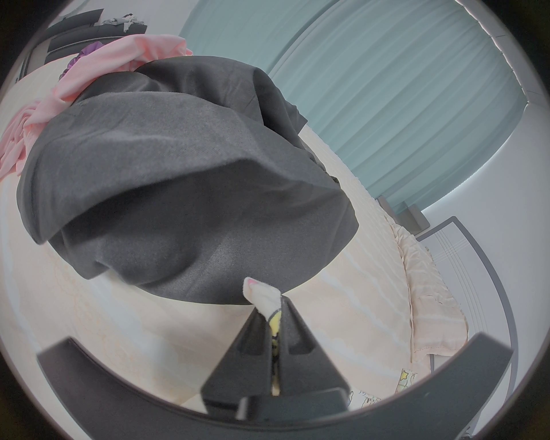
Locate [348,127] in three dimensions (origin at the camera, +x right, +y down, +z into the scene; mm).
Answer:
(573, -707, 956)

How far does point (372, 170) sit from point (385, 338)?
1.238 m

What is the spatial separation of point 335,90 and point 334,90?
0.011 meters

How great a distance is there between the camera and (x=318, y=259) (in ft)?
0.290

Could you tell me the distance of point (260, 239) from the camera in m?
0.069

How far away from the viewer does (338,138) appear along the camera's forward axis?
1.032 metres

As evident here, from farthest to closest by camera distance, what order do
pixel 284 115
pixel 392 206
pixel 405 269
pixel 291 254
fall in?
pixel 392 206 → pixel 405 269 → pixel 284 115 → pixel 291 254

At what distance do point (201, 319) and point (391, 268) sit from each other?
1.683 ft

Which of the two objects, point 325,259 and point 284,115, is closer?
point 325,259

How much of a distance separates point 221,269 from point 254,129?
6.9 cm

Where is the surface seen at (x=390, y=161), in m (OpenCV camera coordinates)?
(0.933, -0.470, 0.951)

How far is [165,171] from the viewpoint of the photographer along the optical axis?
0.032 meters

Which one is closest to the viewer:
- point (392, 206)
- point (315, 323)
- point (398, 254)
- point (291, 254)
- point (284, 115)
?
point (291, 254)

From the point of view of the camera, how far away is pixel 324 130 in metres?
1.039

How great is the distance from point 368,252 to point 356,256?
0.286 ft

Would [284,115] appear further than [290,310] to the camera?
Yes

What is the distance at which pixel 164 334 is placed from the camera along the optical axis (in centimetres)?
6.3

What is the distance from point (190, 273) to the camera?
2.70 inches

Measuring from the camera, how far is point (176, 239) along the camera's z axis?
53 mm

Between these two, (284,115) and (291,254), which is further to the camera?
(284,115)

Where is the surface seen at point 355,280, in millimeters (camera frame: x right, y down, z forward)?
(130, 98, 210)

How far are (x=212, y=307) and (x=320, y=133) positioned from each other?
129.8 centimetres

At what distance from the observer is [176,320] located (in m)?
0.072
